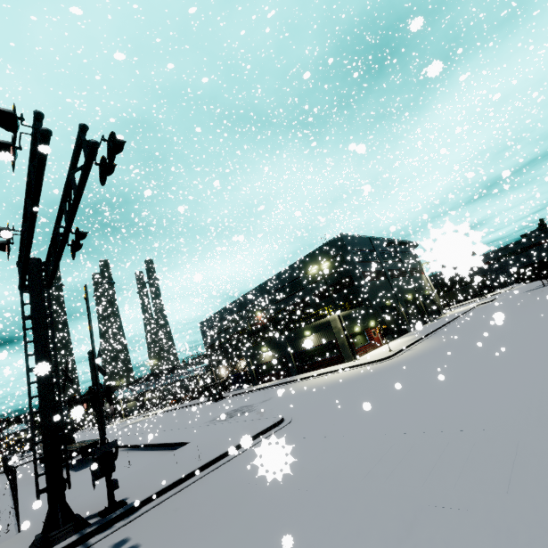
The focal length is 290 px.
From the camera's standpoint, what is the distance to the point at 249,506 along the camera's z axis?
278 inches

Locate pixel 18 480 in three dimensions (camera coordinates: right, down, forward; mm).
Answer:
(-23808, 19335, 26953)

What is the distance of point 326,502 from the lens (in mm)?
6078

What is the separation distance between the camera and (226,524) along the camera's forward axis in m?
6.61

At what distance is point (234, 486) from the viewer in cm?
853

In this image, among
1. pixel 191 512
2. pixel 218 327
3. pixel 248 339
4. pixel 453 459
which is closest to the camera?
pixel 453 459

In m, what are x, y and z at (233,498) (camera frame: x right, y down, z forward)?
(-1.08, 6.11, 7.80)

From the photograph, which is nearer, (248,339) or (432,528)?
(432,528)

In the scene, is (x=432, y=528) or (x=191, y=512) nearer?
(x=432, y=528)

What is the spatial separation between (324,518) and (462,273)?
6.94m

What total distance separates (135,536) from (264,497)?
3615 millimetres

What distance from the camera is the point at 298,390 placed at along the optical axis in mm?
22938

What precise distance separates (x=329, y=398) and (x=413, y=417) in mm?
7556

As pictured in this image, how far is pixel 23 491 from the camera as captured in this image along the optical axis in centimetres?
1987

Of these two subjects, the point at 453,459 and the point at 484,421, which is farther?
the point at 484,421

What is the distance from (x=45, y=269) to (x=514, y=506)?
14.8m

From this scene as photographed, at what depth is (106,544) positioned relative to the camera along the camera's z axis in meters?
7.70

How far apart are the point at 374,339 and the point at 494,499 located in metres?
29.8

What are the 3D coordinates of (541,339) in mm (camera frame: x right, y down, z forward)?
(12384, 3044, 13112)

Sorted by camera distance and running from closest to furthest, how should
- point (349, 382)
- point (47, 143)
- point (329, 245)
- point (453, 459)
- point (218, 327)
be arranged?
1. point (47, 143)
2. point (453, 459)
3. point (349, 382)
4. point (329, 245)
5. point (218, 327)

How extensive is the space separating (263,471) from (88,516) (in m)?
12.8

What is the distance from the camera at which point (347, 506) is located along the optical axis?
18.6 ft

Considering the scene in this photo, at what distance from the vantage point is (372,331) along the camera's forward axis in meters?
33.2
